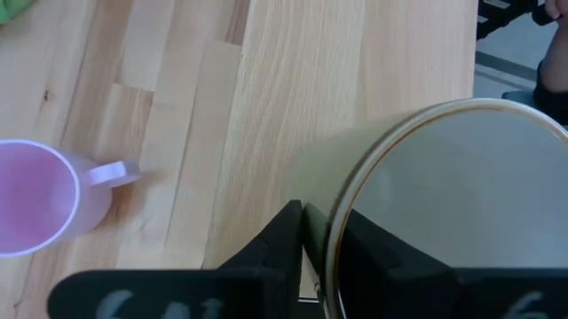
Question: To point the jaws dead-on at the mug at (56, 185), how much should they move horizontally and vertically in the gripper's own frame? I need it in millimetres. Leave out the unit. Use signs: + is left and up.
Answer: 245, -66

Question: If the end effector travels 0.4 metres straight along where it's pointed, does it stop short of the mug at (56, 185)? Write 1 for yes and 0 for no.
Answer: 0

